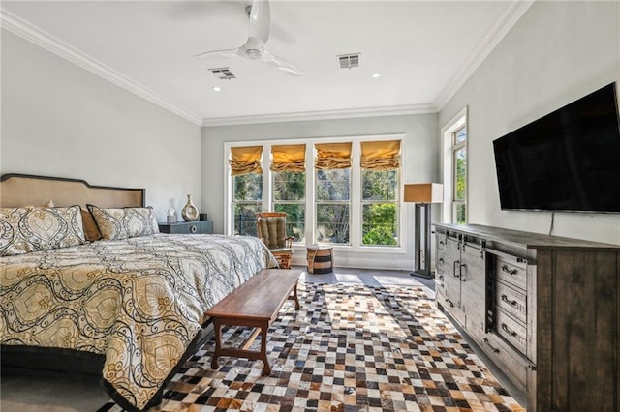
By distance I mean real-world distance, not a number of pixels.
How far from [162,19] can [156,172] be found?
250cm

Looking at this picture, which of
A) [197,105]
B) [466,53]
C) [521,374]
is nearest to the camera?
[521,374]

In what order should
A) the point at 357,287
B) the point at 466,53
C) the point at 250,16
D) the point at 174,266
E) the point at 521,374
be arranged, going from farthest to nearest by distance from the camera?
the point at 357,287 → the point at 466,53 → the point at 250,16 → the point at 174,266 → the point at 521,374

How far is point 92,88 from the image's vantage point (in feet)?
11.2

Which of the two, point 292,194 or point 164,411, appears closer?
point 164,411

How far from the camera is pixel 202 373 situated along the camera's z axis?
1.91 m

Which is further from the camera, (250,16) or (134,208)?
(134,208)

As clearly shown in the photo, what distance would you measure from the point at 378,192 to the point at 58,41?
4.70 m

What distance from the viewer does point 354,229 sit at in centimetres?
513

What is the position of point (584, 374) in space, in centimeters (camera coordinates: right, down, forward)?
(136, 84, 139)

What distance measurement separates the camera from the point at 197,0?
2328 mm

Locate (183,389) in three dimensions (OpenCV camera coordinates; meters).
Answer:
(-0.79, 1.15, 1.75)

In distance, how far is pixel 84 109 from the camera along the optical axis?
3.32 metres

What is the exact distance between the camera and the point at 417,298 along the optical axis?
3.40 metres

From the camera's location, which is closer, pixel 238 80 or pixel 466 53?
pixel 466 53

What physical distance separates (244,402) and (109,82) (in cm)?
409

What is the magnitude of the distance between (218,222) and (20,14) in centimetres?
382

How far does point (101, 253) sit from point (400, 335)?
8.37ft

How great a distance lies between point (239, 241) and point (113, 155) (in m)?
2.22

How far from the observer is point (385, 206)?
16.7ft

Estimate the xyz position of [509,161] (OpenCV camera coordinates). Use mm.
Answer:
(1647, -373, 2312)

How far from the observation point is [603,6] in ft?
5.13

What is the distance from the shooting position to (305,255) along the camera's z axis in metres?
5.29
